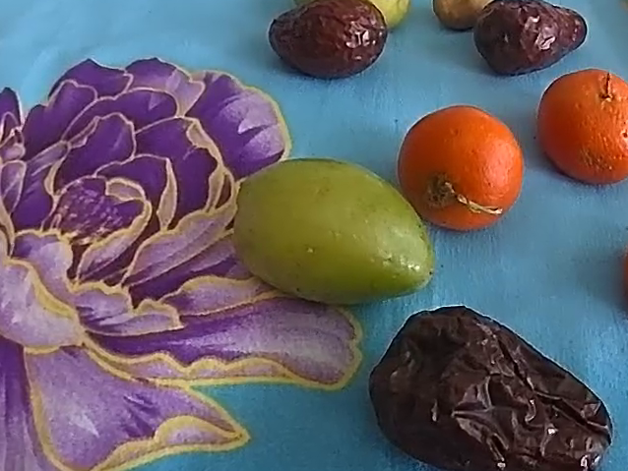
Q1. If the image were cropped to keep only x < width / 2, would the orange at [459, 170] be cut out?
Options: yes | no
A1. yes

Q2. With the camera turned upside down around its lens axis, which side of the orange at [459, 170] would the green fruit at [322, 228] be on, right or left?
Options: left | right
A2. right

